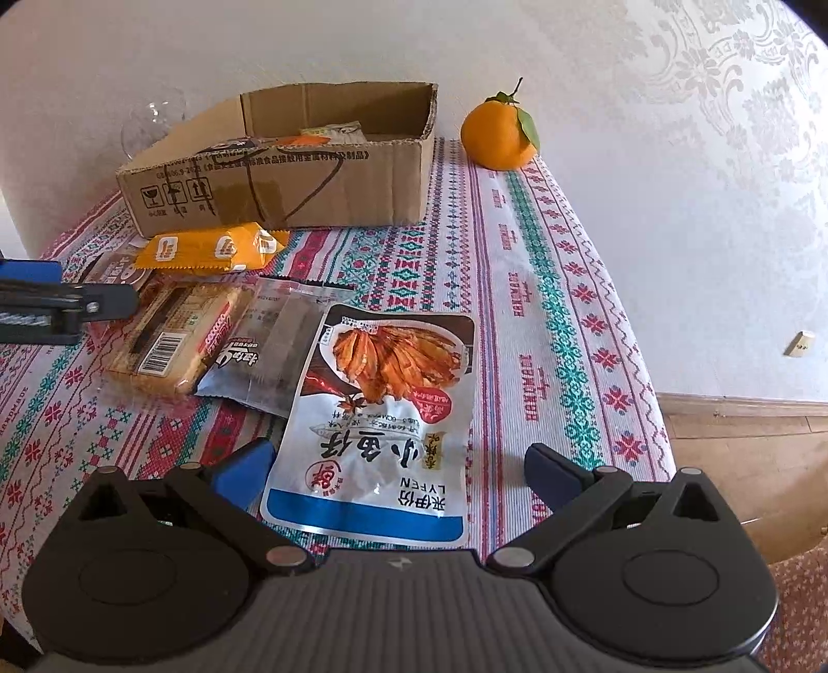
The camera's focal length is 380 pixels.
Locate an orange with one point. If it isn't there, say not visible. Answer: (499, 137)
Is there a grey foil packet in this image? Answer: yes
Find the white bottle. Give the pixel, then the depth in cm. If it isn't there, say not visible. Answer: not visible
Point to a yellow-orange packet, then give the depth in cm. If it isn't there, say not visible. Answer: (212, 248), 17.5 cm
